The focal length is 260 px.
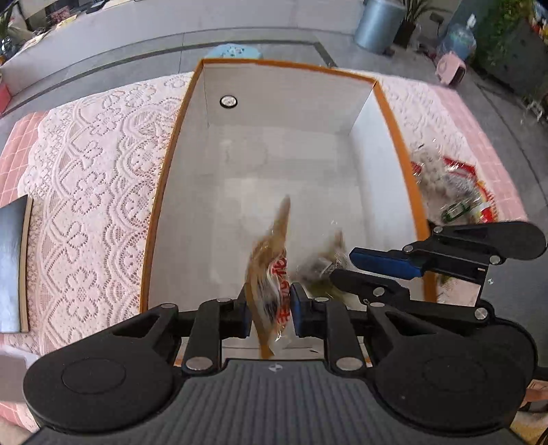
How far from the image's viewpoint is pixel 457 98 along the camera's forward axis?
1.644ft

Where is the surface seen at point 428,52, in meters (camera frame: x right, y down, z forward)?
(1.252, -1.426, 1.411)

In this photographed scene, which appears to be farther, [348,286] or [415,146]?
[415,146]

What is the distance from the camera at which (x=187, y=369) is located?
57 mm

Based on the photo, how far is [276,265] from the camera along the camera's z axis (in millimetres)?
150

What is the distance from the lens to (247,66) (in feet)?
0.809

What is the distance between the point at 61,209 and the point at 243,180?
10.46 inches

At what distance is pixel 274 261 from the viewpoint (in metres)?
0.152

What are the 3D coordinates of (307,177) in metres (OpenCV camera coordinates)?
(0.042, -0.066, 0.321)

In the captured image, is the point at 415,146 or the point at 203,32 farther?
the point at 203,32

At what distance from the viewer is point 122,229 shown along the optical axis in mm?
268

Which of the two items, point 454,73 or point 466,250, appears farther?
point 454,73

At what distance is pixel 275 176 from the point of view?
315mm

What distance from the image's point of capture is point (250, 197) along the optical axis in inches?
11.82

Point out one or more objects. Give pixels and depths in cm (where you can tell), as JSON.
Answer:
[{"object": "box", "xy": [376, 154], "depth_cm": 26.9}, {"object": "tall amber packet", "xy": [270, 260], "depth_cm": 15.3}, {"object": "lace cloth", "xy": [96, 191]}]

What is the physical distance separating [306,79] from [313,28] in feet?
4.914

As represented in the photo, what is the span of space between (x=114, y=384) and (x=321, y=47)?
63.04 inches

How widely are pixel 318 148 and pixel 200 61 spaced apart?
19.4 cm
